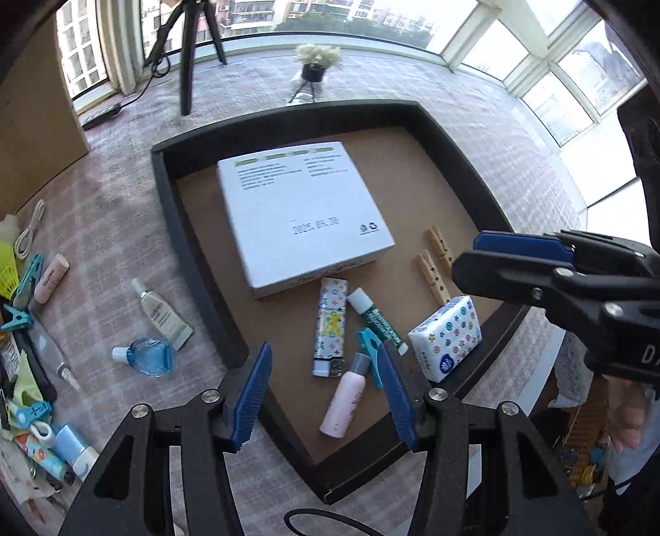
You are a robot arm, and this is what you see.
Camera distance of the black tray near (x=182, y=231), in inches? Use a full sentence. From the viewpoint of this photo, the black tray near (x=182, y=231) is 5.7 inches away.
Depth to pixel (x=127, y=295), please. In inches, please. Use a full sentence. Pixel (x=127, y=295) sits 6.0 inches from the camera.
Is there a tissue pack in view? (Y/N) Y.
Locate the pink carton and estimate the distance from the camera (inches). I can't answer that: there isn't a pink carton in the photo.
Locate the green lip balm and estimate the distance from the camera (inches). (x=378, y=322), 7.8 inches
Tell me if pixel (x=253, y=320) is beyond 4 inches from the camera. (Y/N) Y.
